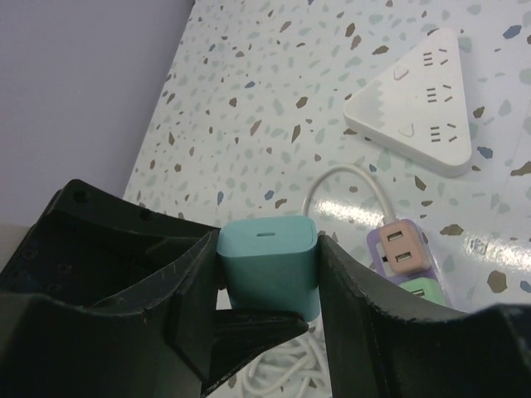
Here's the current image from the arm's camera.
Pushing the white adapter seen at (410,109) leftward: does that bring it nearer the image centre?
yes

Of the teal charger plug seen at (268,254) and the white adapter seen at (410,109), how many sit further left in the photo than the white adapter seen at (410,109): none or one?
one

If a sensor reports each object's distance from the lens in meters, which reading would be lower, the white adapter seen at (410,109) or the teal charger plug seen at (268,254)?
the teal charger plug

